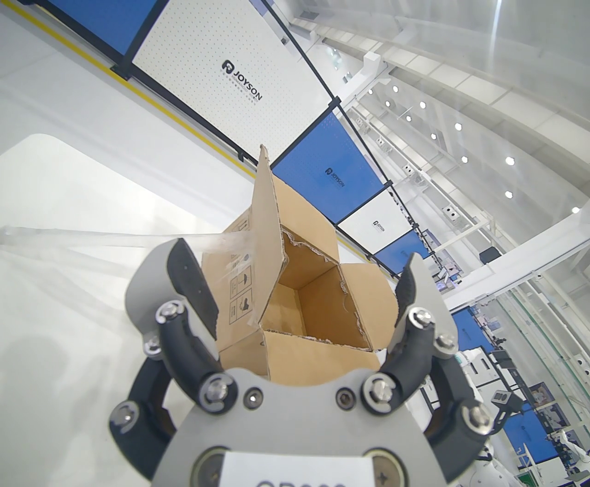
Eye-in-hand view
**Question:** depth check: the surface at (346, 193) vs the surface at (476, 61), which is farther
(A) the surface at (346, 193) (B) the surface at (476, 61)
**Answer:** B

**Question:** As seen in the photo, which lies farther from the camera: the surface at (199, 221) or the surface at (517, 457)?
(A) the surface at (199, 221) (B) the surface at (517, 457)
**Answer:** B

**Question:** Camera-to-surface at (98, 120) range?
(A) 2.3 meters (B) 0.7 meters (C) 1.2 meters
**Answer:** C

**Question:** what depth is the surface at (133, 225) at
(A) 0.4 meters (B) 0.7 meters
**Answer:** A

